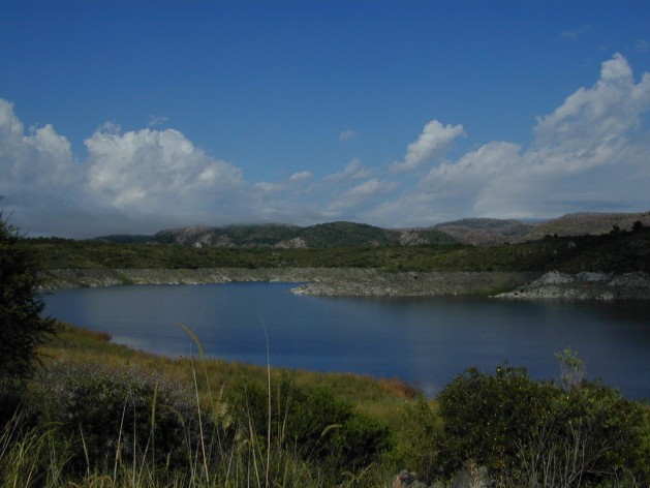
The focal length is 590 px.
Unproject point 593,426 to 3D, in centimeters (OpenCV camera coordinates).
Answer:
(277, 188, 608)

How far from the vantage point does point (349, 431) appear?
8.19 m

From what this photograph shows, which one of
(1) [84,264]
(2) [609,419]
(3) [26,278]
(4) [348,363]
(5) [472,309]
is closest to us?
(2) [609,419]

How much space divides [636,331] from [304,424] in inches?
1181

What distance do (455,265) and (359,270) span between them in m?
11.5

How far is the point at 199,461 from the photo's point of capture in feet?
19.0

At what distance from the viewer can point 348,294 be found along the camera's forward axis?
5937 centimetres

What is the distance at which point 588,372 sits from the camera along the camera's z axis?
21.6 metres

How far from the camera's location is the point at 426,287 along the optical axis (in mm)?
59084

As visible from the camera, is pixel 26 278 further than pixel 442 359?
No

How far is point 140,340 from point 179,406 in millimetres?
22340

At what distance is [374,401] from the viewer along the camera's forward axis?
45.7 ft

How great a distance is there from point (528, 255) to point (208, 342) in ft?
143

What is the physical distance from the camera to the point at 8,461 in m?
4.04

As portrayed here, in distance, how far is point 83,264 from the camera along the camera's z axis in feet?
236

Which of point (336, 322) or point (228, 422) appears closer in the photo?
point (228, 422)

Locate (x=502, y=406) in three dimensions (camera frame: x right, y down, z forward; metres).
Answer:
(1.96, 1.79, 6.51)

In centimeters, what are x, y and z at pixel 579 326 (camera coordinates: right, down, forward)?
(1497, 484, 3480)

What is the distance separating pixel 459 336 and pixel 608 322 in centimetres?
1199

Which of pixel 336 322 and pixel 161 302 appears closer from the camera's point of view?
pixel 336 322

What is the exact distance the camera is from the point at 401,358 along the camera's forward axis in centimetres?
2464

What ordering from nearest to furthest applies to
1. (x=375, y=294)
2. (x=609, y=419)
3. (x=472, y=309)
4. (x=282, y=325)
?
(x=609, y=419)
(x=282, y=325)
(x=472, y=309)
(x=375, y=294)

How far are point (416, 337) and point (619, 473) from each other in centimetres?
2466
